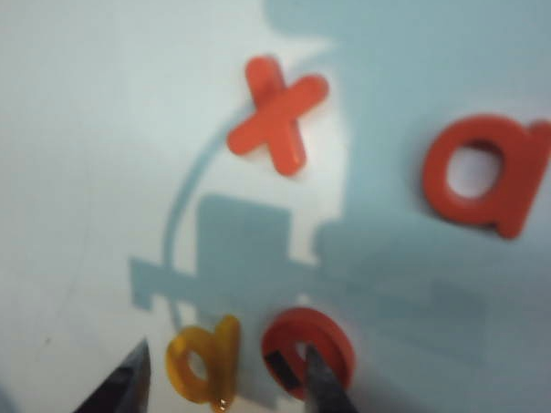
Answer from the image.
Q: the red-orange cross relative to the jaws, all three axes please
I need it in mm.
A: Looks like 10 millimeters to the right, 45 millimeters up and 29 millimeters forward.
